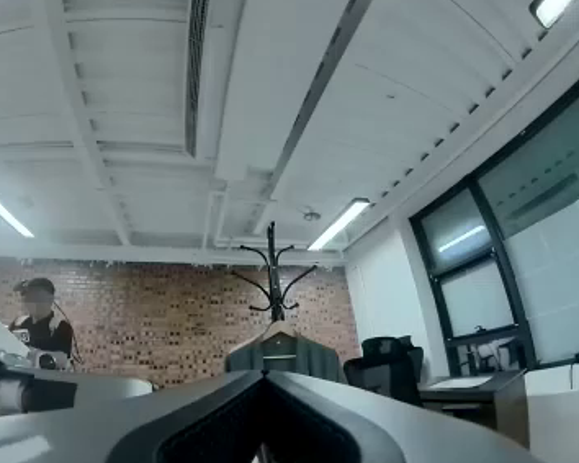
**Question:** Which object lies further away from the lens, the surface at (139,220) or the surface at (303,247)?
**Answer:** The surface at (303,247)

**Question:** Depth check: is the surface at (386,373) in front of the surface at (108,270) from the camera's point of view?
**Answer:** Yes

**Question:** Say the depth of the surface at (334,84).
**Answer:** Roughly 1.58 m

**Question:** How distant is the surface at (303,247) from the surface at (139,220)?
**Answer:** Roughly 2.35 m

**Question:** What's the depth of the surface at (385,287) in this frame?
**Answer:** Roughly 3.29 m

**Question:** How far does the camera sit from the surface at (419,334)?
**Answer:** Roughly 2.63 m

